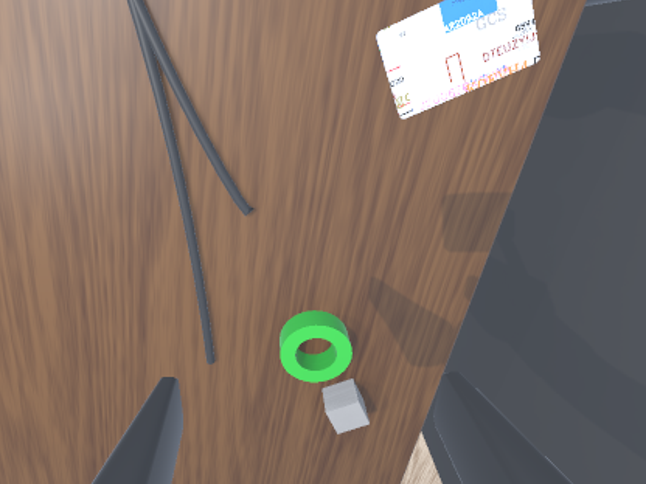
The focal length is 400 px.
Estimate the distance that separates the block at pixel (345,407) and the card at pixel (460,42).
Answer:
27.0 centimeters
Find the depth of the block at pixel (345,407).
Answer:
32.8 centimeters
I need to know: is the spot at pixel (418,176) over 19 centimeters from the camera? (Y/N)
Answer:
Y
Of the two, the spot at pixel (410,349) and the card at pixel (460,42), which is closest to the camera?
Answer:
The card at pixel (460,42)
